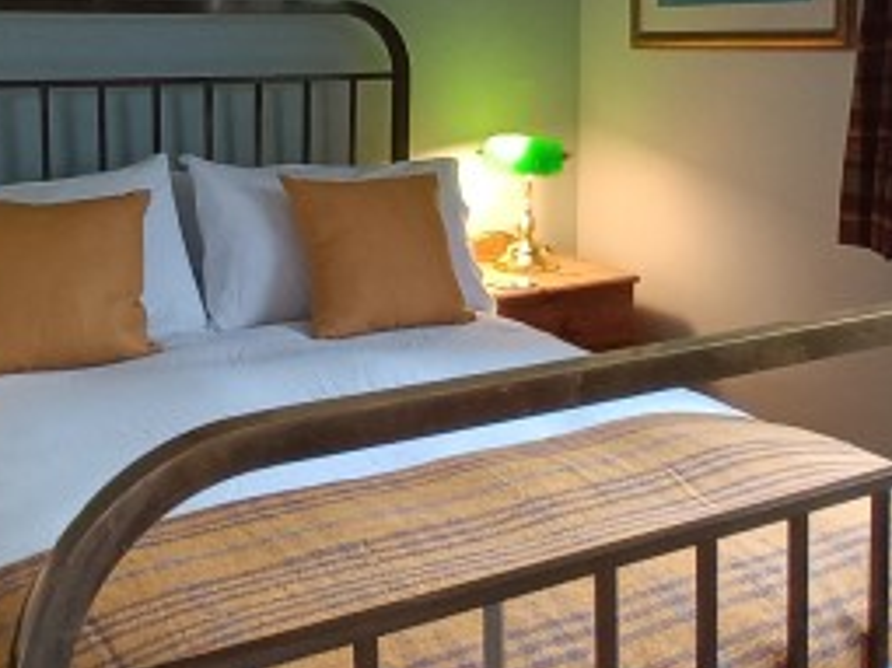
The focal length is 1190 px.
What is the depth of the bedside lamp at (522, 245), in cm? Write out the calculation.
Endpoints: (520, 132), (520, 276)
Real size: about 40.1 cm
Size in pixels = 276 - 132 = 144 px
Depth = focal length * real size / size in pixels = 1190 * 40.1 / 144 = 331.4 cm
